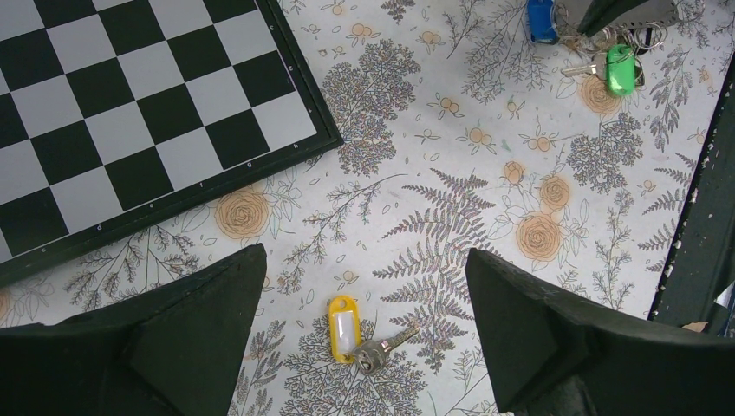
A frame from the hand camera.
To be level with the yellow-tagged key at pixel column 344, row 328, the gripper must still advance 2.8cm.
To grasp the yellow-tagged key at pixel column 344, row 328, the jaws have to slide left.
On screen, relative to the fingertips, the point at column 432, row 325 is lower.
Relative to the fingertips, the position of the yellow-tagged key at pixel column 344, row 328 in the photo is lower.
